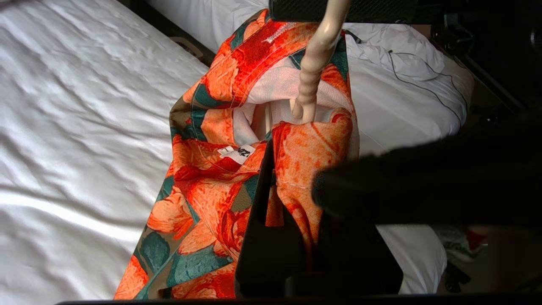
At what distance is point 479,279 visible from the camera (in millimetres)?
1119

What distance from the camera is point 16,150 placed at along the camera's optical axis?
384 millimetres

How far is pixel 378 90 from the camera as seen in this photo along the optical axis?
99.8cm

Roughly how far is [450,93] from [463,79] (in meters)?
0.212

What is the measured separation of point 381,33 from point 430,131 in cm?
56.5

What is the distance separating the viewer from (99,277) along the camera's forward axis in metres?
0.300

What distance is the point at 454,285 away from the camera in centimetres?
106.7

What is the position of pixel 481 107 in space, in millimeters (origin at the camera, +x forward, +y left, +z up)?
(1139, -893, 201)

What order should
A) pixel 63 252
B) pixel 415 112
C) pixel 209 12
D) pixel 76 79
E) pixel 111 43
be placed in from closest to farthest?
pixel 63 252 < pixel 76 79 < pixel 111 43 < pixel 415 112 < pixel 209 12

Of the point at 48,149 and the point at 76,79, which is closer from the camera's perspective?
the point at 48,149

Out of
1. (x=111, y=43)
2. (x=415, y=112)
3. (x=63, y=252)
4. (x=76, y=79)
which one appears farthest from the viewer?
(x=415, y=112)

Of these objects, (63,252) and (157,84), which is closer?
(63,252)

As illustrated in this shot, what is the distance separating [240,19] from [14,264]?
1.160 metres

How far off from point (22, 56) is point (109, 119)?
24.1 centimetres

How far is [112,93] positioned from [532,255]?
1829 millimetres

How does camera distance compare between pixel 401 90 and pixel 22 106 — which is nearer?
pixel 22 106

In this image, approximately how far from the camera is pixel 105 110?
1.607 ft

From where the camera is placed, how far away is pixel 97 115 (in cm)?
47.8

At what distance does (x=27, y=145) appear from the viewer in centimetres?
39.4

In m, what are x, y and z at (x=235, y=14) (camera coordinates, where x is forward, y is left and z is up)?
(1.195, 0.153, 0.620)

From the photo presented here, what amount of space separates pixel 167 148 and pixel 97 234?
0.175m

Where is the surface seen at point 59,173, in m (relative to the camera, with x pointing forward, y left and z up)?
(0.377, 0.292, -0.025)

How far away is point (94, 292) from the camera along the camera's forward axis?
291mm
